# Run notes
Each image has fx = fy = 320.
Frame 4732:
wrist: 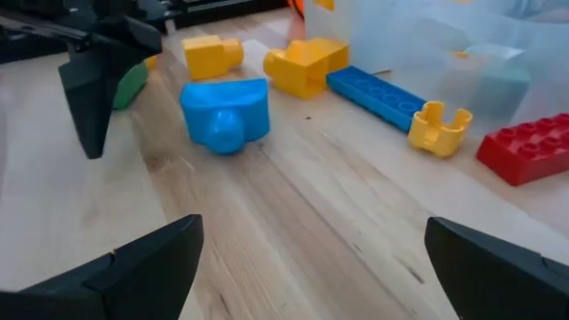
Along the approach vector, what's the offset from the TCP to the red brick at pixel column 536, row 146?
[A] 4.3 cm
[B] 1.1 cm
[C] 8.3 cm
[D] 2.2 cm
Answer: [C] 8.3 cm
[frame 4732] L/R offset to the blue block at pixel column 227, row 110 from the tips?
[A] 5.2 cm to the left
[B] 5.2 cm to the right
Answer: [A] 5.2 cm to the left
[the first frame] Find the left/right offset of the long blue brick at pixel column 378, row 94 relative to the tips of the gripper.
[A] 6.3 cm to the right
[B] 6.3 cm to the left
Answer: [A] 6.3 cm to the right
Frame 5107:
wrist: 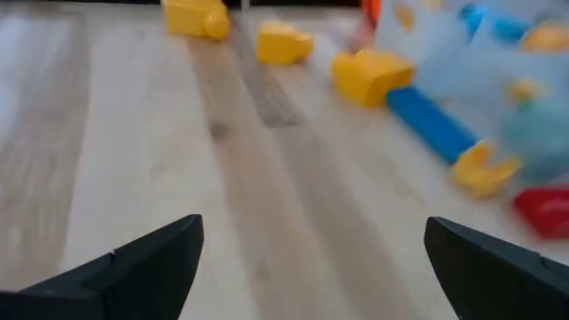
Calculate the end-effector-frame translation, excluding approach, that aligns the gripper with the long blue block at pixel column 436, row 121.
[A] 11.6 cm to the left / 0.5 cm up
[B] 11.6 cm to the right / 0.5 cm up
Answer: [B] 11.6 cm to the right / 0.5 cm up
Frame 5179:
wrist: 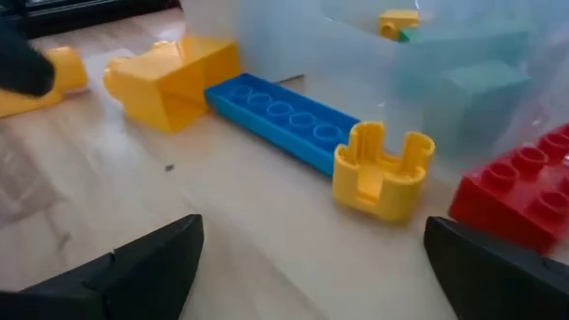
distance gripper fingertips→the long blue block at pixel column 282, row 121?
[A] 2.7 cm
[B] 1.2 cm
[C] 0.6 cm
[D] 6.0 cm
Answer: [D] 6.0 cm
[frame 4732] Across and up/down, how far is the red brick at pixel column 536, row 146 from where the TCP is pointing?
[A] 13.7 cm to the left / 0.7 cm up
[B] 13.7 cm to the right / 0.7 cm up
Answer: [B] 13.7 cm to the right / 0.7 cm up
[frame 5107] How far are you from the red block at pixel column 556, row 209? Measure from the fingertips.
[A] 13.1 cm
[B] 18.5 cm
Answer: [B] 18.5 cm
